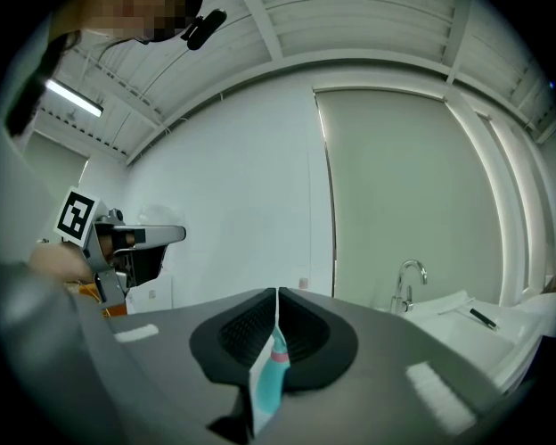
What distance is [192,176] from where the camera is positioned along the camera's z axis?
0.96 meters

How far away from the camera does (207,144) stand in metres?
1.01

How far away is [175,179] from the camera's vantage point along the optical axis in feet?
3.45

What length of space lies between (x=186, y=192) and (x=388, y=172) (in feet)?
4.72

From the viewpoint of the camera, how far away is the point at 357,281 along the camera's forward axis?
2.047ft

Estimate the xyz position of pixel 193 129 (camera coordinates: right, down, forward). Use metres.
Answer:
(-0.950, -1.044, 1.190)

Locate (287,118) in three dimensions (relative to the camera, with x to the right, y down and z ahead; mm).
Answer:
(65, -719, 789)

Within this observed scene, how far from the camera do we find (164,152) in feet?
4.43

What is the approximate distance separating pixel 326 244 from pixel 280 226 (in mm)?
229

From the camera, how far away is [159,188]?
1153 mm

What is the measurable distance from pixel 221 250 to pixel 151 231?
612mm

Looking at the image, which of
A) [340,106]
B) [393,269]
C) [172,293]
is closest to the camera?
[393,269]

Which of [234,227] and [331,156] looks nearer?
[234,227]

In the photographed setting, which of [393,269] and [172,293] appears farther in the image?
[172,293]

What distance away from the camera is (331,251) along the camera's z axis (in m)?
0.55

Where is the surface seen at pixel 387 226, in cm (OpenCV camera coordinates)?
(60.0, 2.6, 62.3)

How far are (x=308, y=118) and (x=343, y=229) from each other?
0.74m

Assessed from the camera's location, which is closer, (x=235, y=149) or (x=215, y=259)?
(x=215, y=259)

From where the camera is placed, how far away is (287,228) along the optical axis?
63.1 cm

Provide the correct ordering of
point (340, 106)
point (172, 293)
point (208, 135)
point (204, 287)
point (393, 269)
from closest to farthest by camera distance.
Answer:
point (393, 269) < point (204, 287) < point (172, 293) < point (340, 106) < point (208, 135)

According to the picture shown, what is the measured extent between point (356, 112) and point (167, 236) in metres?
1.36

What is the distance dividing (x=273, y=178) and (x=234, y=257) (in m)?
0.47

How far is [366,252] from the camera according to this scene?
25.09 inches
